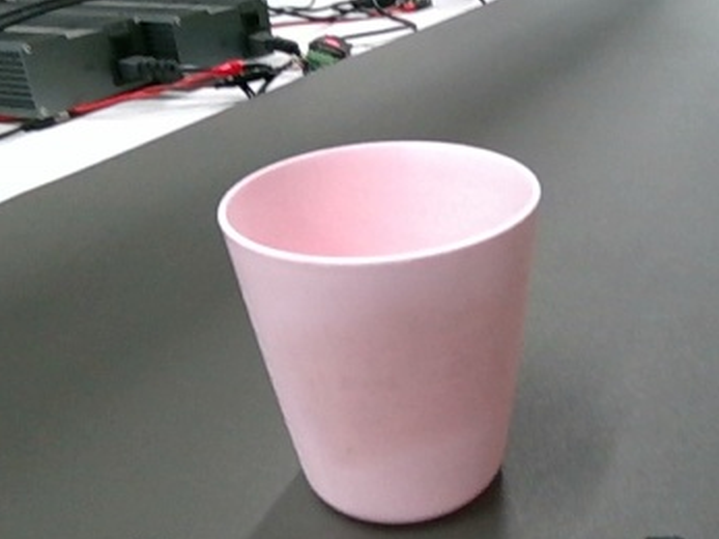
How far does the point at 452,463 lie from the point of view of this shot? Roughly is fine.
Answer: 20 cm.
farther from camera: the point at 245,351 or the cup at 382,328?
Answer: The point at 245,351.
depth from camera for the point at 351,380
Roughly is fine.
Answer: 18 cm.
